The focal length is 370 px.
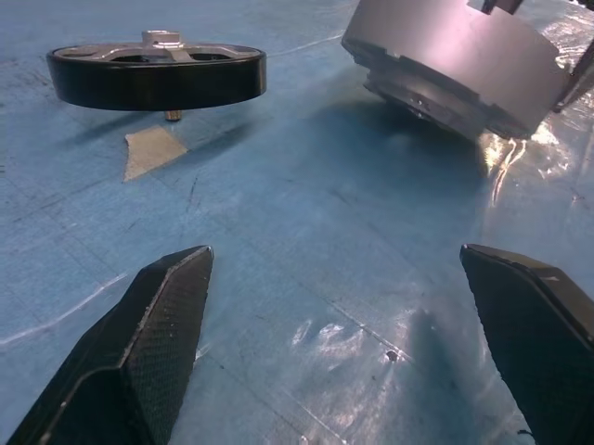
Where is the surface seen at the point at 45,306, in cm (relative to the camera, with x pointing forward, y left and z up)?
(9.3, 6.6, -2.1)

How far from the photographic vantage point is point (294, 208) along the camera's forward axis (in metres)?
0.131

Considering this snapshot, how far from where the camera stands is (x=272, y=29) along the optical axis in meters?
0.247

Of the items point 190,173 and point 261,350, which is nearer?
point 261,350

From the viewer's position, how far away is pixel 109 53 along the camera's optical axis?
127 millimetres

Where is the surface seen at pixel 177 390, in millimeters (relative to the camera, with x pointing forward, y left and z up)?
(77, 26, -35)

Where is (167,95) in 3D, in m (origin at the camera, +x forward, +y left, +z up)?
(0.118, 0.043, 0.043)

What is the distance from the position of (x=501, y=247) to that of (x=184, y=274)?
0.111 m

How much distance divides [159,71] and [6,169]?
64 mm

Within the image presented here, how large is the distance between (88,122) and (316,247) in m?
0.110

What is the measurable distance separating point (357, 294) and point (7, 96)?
16.6 cm

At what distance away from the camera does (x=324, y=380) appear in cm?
9.1

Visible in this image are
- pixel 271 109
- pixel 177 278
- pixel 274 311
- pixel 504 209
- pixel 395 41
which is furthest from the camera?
pixel 271 109

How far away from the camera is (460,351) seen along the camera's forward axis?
0.333ft

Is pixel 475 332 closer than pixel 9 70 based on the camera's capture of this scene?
Yes

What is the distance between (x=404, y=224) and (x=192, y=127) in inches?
3.83

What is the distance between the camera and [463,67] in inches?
4.62

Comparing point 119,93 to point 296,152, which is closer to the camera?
point 119,93

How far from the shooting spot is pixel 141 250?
10.9 centimetres

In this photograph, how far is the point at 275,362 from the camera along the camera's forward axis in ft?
0.303

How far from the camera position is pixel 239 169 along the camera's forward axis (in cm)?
14.2

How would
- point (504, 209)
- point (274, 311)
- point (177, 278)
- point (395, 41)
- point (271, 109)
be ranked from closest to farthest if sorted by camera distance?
point (177, 278) < point (274, 311) < point (395, 41) < point (504, 209) < point (271, 109)

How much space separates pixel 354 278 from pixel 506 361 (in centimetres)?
4.6
